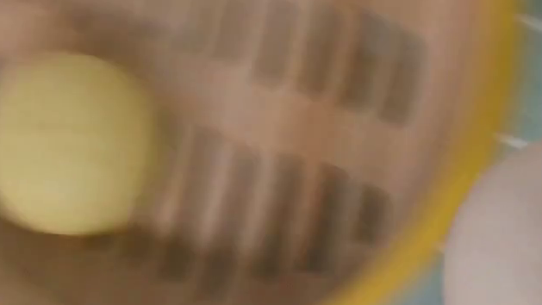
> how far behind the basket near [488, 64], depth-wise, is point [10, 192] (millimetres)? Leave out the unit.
44
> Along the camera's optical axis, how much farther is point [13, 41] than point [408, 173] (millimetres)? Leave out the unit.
45
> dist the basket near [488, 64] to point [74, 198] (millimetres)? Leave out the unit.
128
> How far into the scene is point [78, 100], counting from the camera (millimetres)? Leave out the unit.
239
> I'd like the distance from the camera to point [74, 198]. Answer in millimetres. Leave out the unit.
241
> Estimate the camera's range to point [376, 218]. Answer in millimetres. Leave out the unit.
229
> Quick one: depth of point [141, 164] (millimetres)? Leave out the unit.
249
